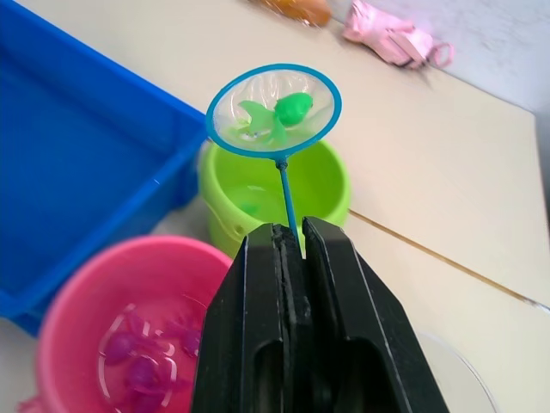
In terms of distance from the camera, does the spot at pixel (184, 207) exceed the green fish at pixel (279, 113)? Yes.
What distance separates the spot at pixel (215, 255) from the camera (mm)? 192 mm.
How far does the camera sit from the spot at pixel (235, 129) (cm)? 18 cm.
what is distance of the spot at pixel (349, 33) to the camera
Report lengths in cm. 55 cm.
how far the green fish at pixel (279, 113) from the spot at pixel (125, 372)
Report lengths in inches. 7 in.
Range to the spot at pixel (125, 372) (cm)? 20 cm.
